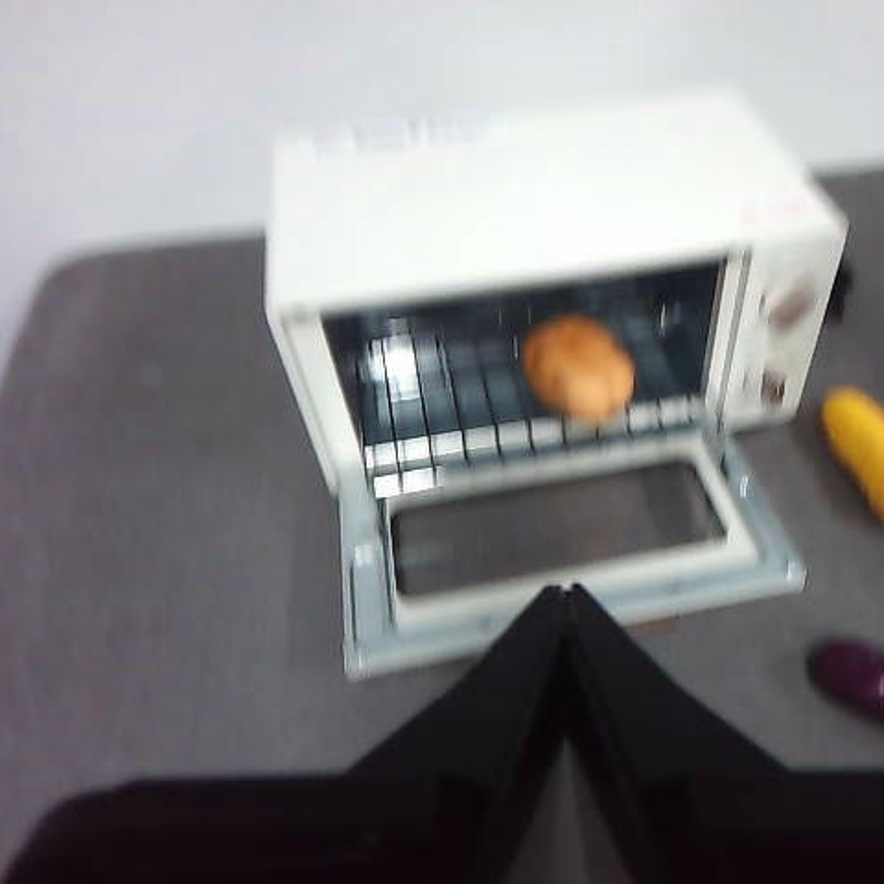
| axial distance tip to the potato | 41.6 cm. |
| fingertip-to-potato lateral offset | 1.0 cm to the right. |
